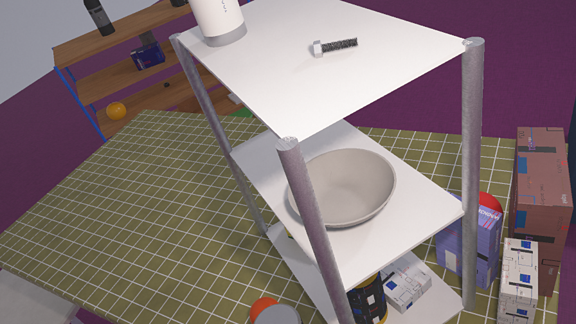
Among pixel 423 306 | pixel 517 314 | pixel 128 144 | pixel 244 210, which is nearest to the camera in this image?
pixel 517 314

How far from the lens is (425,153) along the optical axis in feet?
3.103

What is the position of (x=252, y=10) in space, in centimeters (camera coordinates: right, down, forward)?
(-5.1, -22.2, 60.9)

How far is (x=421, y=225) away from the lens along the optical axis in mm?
515

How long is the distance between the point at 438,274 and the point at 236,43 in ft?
1.665

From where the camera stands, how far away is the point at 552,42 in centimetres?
241.3

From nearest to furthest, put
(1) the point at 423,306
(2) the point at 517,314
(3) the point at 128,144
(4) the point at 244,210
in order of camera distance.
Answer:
(2) the point at 517,314
(1) the point at 423,306
(4) the point at 244,210
(3) the point at 128,144

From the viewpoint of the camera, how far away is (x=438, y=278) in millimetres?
701

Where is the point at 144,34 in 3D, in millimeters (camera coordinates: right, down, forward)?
(-647, -574, 1865)

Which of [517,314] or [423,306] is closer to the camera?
[517,314]

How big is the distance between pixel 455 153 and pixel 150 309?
72.1cm

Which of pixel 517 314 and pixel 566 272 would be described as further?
pixel 566 272

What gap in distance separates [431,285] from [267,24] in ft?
1.606

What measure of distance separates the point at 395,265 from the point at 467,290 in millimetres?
126

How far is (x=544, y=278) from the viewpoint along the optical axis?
2.002 feet

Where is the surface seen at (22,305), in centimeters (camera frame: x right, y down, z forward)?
(-81.5, 44.2, 127.4)

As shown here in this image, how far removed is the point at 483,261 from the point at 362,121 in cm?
173.8

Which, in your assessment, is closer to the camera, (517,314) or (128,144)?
(517,314)

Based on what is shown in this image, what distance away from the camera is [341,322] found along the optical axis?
1.624 feet

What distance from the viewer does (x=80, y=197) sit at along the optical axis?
118.1 cm

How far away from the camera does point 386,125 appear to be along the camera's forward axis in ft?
7.340

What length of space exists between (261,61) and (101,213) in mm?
821

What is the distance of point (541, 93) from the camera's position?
6.882 feet
